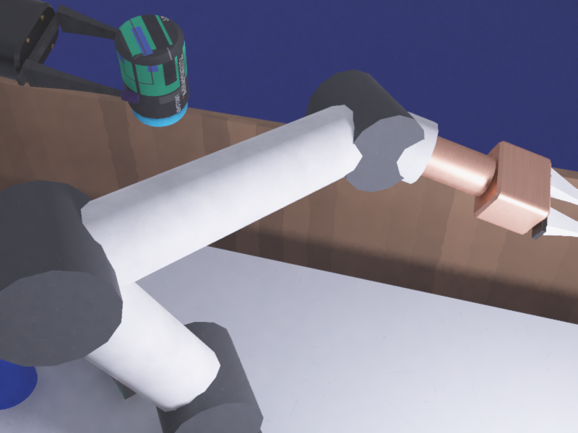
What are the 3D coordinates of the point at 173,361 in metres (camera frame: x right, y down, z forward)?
(-0.098, 0.123, 0.534)

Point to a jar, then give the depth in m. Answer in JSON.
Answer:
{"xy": [154, 68], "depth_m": 0.619}

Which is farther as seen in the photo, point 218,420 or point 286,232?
point 286,232

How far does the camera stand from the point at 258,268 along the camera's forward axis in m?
0.958

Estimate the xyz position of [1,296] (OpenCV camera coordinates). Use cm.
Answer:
(-18.1, 5.0, 39.6)

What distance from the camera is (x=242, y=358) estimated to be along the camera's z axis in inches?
32.81

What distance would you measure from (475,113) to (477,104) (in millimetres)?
77

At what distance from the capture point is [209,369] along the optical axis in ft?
1.895

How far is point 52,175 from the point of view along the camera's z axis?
1257mm

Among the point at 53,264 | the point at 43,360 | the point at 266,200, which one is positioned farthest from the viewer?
the point at 266,200

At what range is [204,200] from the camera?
508mm

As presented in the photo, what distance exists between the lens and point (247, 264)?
0.965 m

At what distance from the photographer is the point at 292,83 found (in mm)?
2702

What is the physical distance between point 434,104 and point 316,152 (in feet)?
6.930

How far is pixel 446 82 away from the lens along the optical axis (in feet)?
8.919

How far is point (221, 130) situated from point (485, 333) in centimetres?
53.1

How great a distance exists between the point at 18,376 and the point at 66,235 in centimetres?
41.1

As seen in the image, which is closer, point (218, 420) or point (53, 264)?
point (53, 264)
